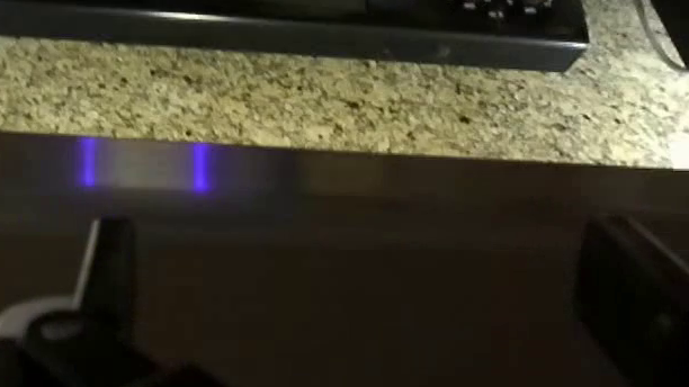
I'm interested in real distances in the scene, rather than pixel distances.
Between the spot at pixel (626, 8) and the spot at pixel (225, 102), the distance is 532 mm.
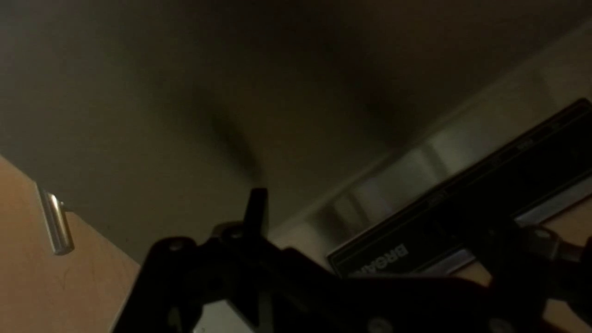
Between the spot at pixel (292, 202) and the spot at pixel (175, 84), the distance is 89 mm.
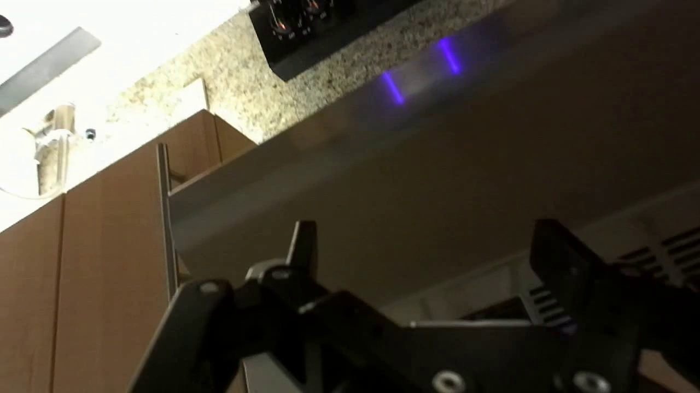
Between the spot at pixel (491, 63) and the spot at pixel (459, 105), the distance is 28 mm.
